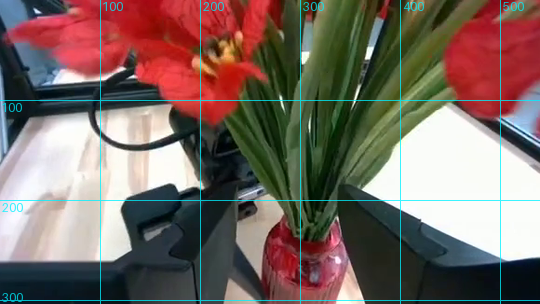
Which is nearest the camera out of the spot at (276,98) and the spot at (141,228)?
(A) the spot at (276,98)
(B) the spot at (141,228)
(A) the spot at (276,98)

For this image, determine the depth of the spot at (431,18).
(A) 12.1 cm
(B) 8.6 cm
(B) 8.6 cm

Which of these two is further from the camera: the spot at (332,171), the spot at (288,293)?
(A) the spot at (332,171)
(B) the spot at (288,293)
(B) the spot at (288,293)

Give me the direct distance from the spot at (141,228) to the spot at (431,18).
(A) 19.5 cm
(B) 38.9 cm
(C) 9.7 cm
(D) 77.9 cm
(A) 19.5 cm

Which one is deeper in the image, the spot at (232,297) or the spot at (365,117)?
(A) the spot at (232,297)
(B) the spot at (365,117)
(A) the spot at (232,297)

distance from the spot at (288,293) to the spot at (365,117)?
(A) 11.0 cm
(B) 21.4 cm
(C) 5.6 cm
(A) 11.0 cm

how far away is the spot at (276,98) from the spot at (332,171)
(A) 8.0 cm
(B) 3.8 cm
(B) 3.8 cm

